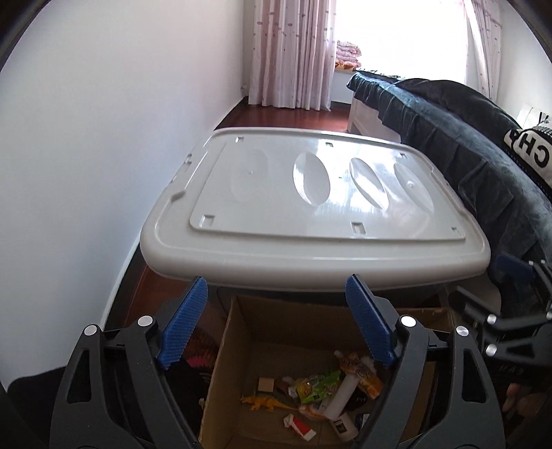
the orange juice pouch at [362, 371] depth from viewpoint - 37.3 cm
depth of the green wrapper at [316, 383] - 36.0 cm
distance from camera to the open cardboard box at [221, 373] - 21.3 cm
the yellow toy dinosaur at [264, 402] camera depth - 34.9 cm
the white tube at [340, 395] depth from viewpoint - 33.2 cm
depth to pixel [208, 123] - 109.7 cm
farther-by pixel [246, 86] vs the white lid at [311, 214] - 141.7 cm
